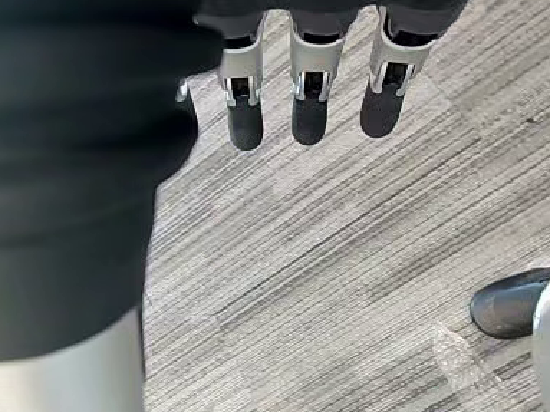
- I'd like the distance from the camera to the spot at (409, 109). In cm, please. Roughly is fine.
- Somewhere near 57 cm.
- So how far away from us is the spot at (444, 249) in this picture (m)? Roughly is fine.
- Maybe 0.55 m.
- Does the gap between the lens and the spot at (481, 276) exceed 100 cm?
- no
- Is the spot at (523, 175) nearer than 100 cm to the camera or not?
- yes
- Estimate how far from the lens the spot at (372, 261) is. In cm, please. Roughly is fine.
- Roughly 57 cm.
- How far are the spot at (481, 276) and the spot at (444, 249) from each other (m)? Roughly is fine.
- Looks like 0.05 m.
